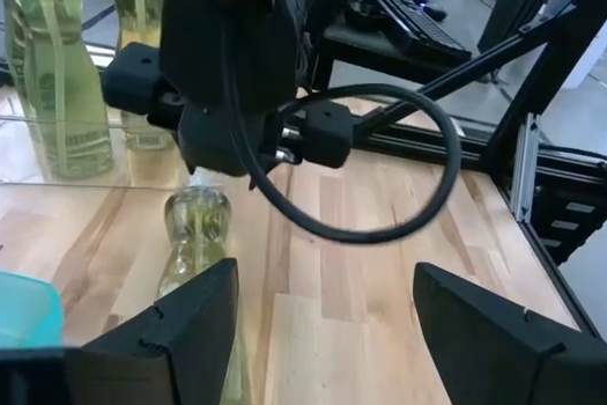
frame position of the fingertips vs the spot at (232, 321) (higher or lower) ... higher
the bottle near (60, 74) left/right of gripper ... left
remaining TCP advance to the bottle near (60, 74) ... 27.6 cm
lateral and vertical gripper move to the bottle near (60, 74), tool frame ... 23.4 cm left and 5.8 cm up
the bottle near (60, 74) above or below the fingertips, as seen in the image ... above
